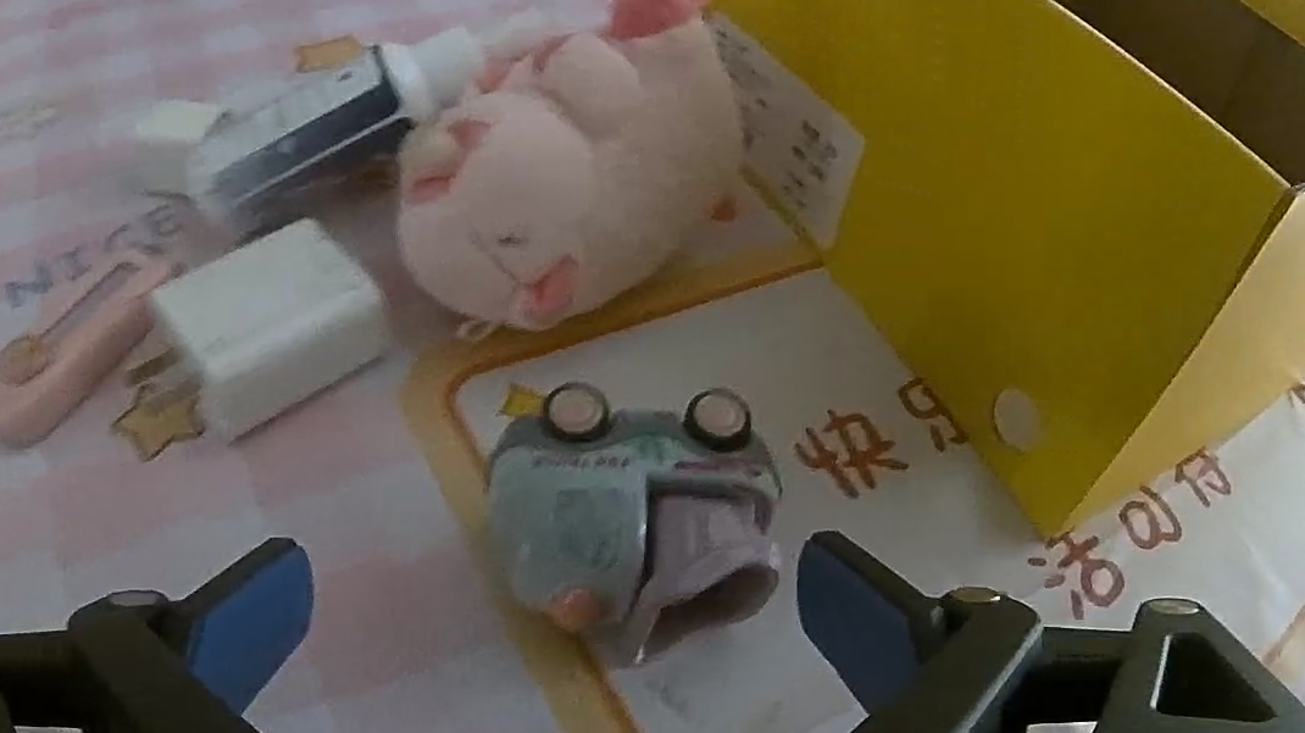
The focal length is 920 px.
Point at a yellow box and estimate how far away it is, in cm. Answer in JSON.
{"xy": [984, 170], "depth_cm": 21.5}
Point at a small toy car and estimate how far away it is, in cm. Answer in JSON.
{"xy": [636, 505], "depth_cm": 17.4}
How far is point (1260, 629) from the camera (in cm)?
19.5
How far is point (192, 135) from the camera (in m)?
0.28
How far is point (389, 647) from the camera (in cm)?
18.7
